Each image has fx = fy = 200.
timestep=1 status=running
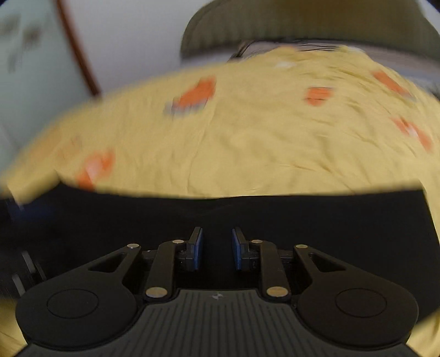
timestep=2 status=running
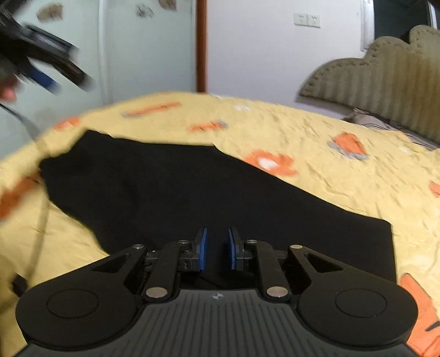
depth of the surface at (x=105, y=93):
85.7 centimetres
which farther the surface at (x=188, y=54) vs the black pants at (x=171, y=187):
the surface at (x=188, y=54)
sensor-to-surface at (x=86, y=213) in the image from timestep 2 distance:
19.3 centimetres
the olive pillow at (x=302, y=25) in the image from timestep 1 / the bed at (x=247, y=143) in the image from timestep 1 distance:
112.9 centimetres
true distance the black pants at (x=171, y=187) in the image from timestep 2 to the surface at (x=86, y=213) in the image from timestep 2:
10.4 centimetres
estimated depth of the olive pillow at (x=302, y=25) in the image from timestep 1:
83.6 centimetres
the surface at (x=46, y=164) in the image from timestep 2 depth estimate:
27.7 centimetres
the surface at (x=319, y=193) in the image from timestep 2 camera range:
25.7 centimetres
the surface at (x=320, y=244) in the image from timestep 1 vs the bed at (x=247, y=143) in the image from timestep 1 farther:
the bed at (x=247, y=143) in the image from timestep 1
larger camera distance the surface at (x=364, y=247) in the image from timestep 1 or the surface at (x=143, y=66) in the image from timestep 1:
the surface at (x=143, y=66) in the image from timestep 1
